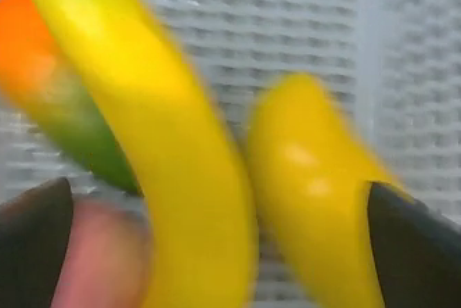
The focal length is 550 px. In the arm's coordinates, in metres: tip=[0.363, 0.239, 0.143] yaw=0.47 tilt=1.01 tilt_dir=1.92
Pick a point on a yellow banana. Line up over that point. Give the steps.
Yellow banana: at (163, 186)
Spot straight below the gripper: (197, 195)
Gap right in the picture: about -0.012 m
Gap up in the picture: about 0.003 m
Picture right, in the arm's axes = (cos(yaw), sin(yaw)) = (cos(0.47), sin(0.47)) = (0.892, 0.453)
Picture up, in the arm's axes = (-sin(yaw), cos(yaw)) = (-0.453, 0.892)
Move = gap right * picture right + gap up * picture up = -0.012 * (0.892, 0.453) + 0.003 * (-0.453, 0.892) = (-0.012, -0.003) m
Goal = tip + move = (0.363, 0.239) + (-0.012, -0.003) = (0.351, 0.236) m
Length of the move = sqrt((-0.012)^2 + (-0.003)^2) = 0.012 m
Lined up to begin with (within 0.02 m)? 0.012 < 0.02, so yes
